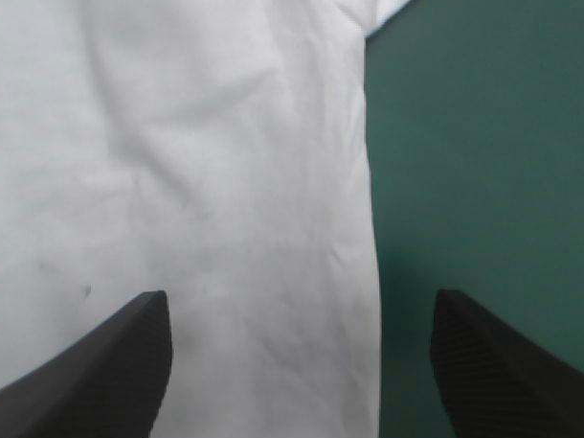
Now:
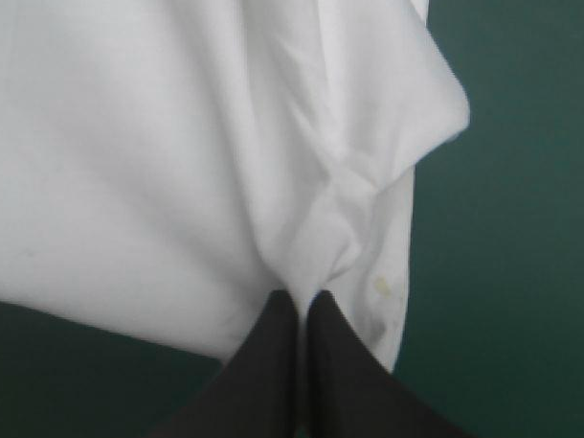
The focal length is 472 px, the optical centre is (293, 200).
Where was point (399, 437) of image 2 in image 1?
on the gripper
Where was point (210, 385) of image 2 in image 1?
on the gripper
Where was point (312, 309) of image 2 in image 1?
on the gripper
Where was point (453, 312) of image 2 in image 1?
out of view
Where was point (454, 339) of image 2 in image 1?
out of view
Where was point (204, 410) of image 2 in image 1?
on the gripper
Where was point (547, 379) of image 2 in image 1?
out of view
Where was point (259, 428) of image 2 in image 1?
on the gripper
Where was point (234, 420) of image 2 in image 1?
on the gripper
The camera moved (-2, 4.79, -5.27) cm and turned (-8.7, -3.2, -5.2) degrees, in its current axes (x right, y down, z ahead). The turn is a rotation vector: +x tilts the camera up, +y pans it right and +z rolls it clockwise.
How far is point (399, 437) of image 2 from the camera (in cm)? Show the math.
Same point in image 1: it moves with the camera, so can't triangulate
Estimated depth ≈ 6.2 cm
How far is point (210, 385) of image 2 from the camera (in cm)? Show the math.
Same point in image 1: it moves with the camera, so can't triangulate
Estimated depth ≈ 7.8 cm
